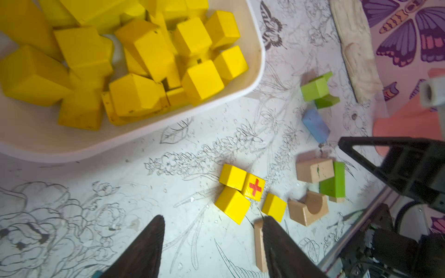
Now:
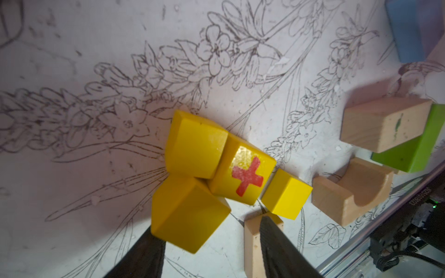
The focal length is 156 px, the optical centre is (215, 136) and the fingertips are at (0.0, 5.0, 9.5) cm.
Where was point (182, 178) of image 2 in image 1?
[230, 188]
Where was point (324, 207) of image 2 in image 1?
[296, 217]
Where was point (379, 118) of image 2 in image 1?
[308, 166]
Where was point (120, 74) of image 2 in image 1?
[208, 148]
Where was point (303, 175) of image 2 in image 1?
[281, 198]
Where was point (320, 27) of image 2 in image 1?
[277, 130]
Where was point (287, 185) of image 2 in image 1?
[273, 199]
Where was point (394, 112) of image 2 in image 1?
[314, 163]
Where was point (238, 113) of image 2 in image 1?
[247, 163]
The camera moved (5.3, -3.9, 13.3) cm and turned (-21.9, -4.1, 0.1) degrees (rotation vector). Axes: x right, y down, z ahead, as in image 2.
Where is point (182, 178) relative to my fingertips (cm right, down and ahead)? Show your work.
Match in image 1: (230, 188)
Lens distortion: small
With the camera's turn undone = (230, 188) rotated by (21.9, 4.1, -0.1) degrees = (240, 127)
Parallax in x = 240 - 182 = 58 px
Pixels from centre = 240 - 215 = 25 px
Depth = (focal length * move right - pixels from centre * move ahead) / parallax = (156 * 5.3 - 25 * 13.3) / 58 = (826.8 - 332.5) / 58 = 494.3 / 58 = 8.5 cm
Right of the camera ~ -1.8 cm
Down from the camera ~ 2.1 cm
From the fingertips = (right, down, depth) - fingertips = (-1.8, 2.1, 8.5) - (0.0, 5.0, 9.5) = (-1.8, -2.9, -1.0) cm
Between the fingers? no
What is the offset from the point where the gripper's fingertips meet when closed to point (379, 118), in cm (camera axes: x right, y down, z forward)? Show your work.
Match in image 1: (308, 166)
Lens distortion: small
With the camera's turn undone = (308, 166) rotated by (21.9, 4.1, -0.1) degrees = (324, 105)
Parallax in x = 324 - 379 = -55 px
Pixels from centre = 324 - 215 = 109 px
Depth = (focal length * move right - pixels from centre * move ahead) / parallax = (156 * 5.3 - 109 * 13.3) / (-55) = (826.8 - 1449.7) / (-55) = -622.9 / (-55) = 11.3 cm
Right of the camera = (x - centre x) * depth / focal length = (379 - 215) * 11.3 / 156 = 11.9 cm
Down from the camera = (y - centre y) * depth / focal length = (118 - 136) * 11.3 / 156 = -1.3 cm
From the fingertips = (right, down, depth) - fingertips = (11.9, -1.3, 11.3) - (0.0, 5.0, 9.5) = (11.9, -6.3, 1.8) cm
Between the fingers? no
